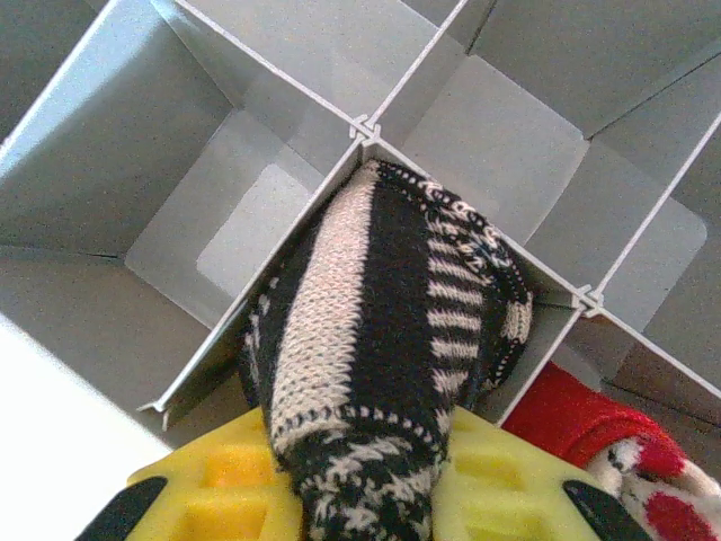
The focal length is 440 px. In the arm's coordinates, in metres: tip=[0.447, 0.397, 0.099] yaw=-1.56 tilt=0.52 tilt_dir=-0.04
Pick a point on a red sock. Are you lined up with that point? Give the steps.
Red sock: pixel (569, 418)
Where the gripper would land: (364, 428)
Offset right in the image ~ 0.044 m
Offset up in the image ~ 0.003 m
Image right, in the arm's axes = (cos(yaw), sin(yaw)) = (cos(-1.56), sin(-1.56)) = (0.011, -1.000)
Image up, in the arm's axes = (-sin(yaw), cos(yaw)) = (1.000, 0.011)
Move = offset right * image right + offset up * image up = 0.044 * (0.011, -1.000) + 0.003 * (1.000, 0.011) = (0.003, -0.044) m
New position = tip + move = (0.447, 0.397) + (0.003, -0.044) = (0.450, 0.353) m
Length of the move = sqrt(0.003**2 + (-0.044)**2) = 0.044 m
Lined up (within 0.02 m)? 0.044 >= 0.02, so no
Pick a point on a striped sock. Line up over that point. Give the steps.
Striped sock: pixel (383, 338)
Where the gripper would land: (364, 428)
Offset right in the image ~ 0.001 m
Offset up in the image ~ 0.022 m
Image right, in the arm's axes = (cos(yaw), sin(yaw)) = (cos(-1.56), sin(-1.56)) = (0.011, -1.000)
Image up, in the arm's axes = (-sin(yaw), cos(yaw)) = (1.000, 0.011)
Move = offset right * image right + offset up * image up = 0.001 * (0.011, -1.000) + 0.022 * (1.000, 0.011) = (0.022, -0.001) m
New position = tip + move = (0.447, 0.397) + (0.022, -0.001) = (0.469, 0.396) m
Length of the move = sqrt(0.022**2 + (-0.001)**2) = 0.022 m
Lined up before the move (within 0.02 m)? 0.022 >= 0.02, so no
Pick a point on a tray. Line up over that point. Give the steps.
Tray: pixel (169, 147)
Where the gripper would land: (364, 428)
Offset right in the image ~ -0.065 m
Offset up in the image ~ 0.078 m
Image right, in the arm's axes = (cos(yaw), sin(yaw)) = (cos(-1.56), sin(-1.56)) = (0.011, -1.000)
Image up, in the arm's axes = (-sin(yaw), cos(yaw)) = (1.000, 0.011)
Move = offset right * image right + offset up * image up = -0.065 * (0.011, -1.000) + 0.078 * (1.000, 0.011) = (0.077, 0.066) m
New position = tip + move = (0.447, 0.397) + (0.077, 0.066) = (0.524, 0.463) m
Length of the move = sqrt(0.077**2 + 0.066**2) = 0.101 m
Lined up before the move (within 0.02 m)? 0.101 >= 0.02, so no
